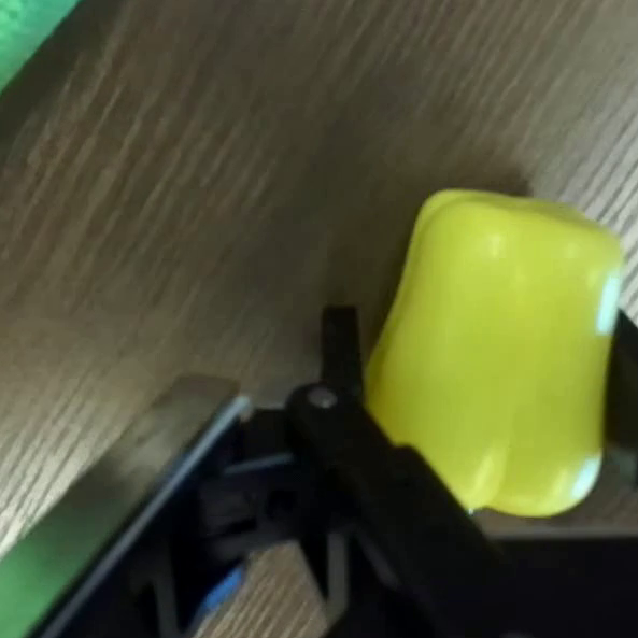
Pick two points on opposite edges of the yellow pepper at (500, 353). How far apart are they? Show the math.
Actual size ≈ 4.3 cm
Endpoints: (379, 337), (608, 368)
Apparent size = √((608 − 379)² + (368 − 337)²) = 231 px
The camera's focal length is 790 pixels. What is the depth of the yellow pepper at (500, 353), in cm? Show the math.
Depth = focal length × actual size ÷ apparent size = 790 × 4.3 ÷ 231 = 14.7 cm
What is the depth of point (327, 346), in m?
0.143
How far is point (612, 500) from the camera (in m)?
0.204
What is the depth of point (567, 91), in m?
0.162
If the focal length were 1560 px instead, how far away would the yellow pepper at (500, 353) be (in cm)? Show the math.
Depth = focal length × actual size ÷ apparent size = 1560 × 4.3 ÷ 231 = 29.0 cm
